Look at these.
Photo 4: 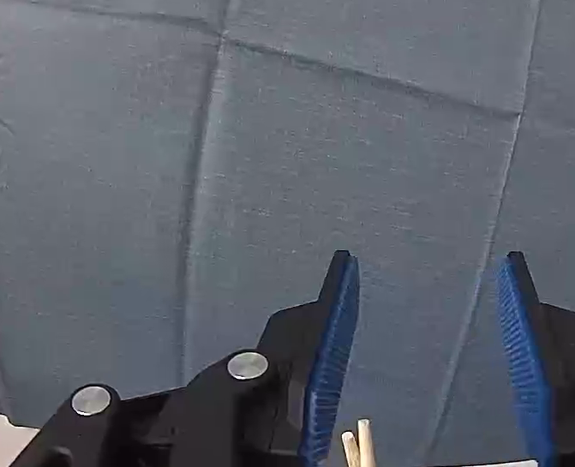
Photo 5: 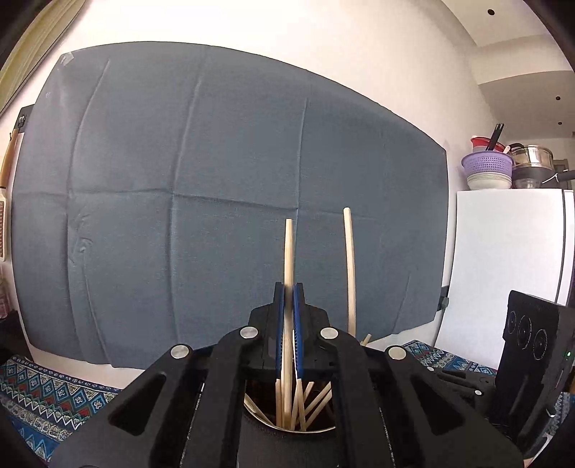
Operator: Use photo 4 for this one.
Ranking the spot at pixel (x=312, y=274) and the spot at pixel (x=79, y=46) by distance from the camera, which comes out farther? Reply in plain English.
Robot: When the spot at pixel (x=312, y=274) and the spot at pixel (x=79, y=46) are compared by camera distance, the farther is the spot at pixel (x=312, y=274).
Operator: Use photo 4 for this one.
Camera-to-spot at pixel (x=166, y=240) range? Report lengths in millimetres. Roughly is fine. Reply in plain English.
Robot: The camera sees the spot at pixel (x=166, y=240) at a depth of 336 mm.
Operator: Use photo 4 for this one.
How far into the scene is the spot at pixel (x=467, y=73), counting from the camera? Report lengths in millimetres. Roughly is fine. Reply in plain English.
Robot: The picture puts the spot at pixel (x=467, y=73) at a depth of 324 mm.
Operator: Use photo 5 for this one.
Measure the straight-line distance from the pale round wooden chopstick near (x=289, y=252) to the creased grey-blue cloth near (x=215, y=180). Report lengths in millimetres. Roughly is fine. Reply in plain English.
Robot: Taking depth into account, the pale round wooden chopstick near (x=289, y=252) and the creased grey-blue cloth near (x=215, y=180) are 231 mm apart.
